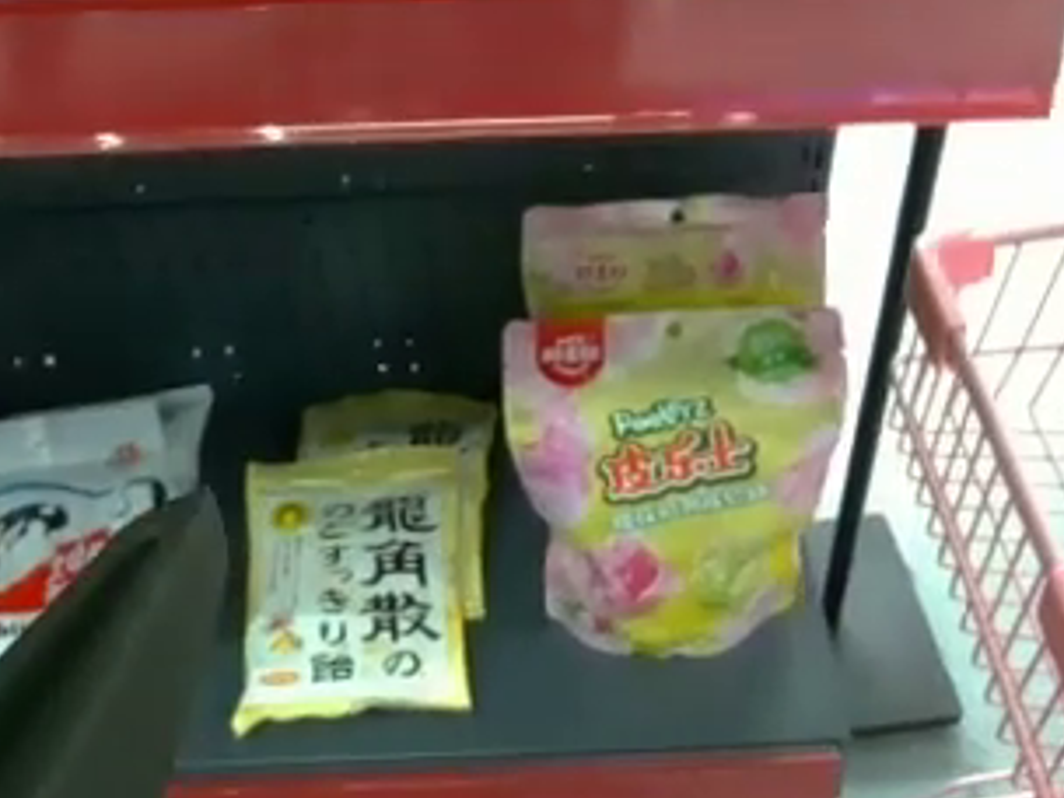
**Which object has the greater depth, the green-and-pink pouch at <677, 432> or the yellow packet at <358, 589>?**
the yellow packet

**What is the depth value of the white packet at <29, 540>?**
67.6 centimeters

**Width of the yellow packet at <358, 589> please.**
12.2 centimeters

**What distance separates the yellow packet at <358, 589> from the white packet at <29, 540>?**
19.8 centimeters

